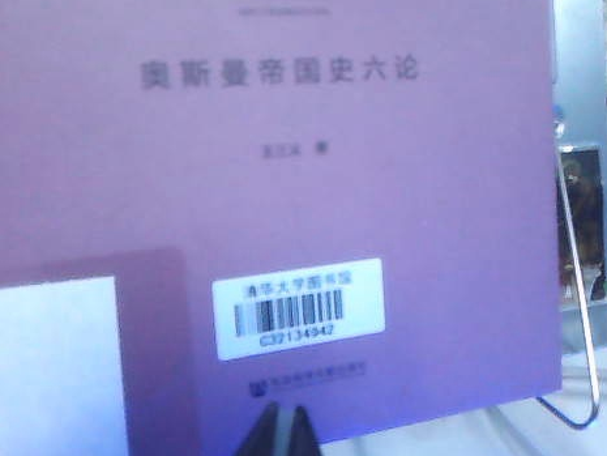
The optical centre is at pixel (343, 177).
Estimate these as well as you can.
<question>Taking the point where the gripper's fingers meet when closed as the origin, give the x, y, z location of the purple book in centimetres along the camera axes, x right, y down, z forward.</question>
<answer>(-1.2, -5.7, 3.7)</answer>
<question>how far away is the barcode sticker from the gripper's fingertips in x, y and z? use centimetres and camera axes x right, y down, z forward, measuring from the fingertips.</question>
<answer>(-0.8, -0.6, 4.4)</answer>
